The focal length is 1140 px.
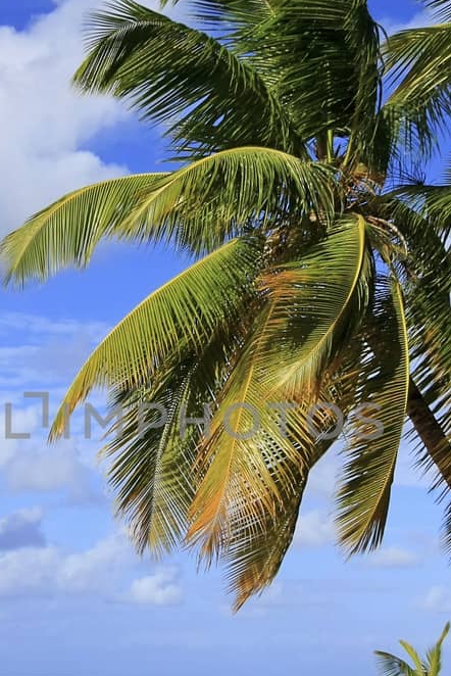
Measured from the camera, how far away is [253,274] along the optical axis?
9126 mm

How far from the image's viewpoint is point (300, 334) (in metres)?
8.30

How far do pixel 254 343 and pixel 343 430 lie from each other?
116 centimetres

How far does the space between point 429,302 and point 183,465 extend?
2.42 metres

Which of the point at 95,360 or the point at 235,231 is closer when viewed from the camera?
the point at 95,360

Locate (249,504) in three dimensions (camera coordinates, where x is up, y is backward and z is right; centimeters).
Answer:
(-116, -783, 16)

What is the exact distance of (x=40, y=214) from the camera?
9.07m

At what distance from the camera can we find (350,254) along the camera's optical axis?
8.27m

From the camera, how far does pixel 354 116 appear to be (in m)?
9.37

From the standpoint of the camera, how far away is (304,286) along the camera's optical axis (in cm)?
835

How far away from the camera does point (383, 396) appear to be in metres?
8.68

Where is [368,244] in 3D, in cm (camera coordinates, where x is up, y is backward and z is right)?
(70, -881, 108)

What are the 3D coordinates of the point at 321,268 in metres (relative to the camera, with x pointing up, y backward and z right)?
(0.49, -8.27, 0.68)

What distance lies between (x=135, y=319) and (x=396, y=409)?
2064 mm

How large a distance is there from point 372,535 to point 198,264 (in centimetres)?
256

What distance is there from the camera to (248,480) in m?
7.69

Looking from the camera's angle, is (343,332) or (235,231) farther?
(235,231)

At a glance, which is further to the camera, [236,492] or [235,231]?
[235,231]

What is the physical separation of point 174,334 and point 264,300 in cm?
106

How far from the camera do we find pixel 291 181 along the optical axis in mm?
8880

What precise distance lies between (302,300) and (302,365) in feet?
1.90
